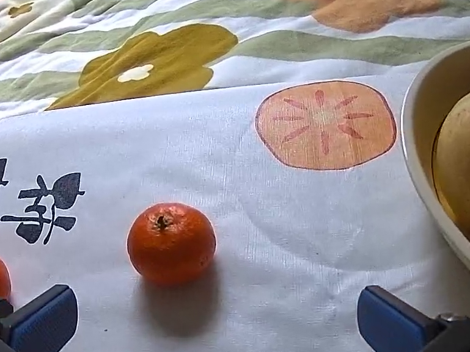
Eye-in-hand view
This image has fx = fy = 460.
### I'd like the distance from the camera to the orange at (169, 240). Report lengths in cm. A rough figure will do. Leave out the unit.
19

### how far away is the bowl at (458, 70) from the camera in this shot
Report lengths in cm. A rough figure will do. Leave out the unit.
23

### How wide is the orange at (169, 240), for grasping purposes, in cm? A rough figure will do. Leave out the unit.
4

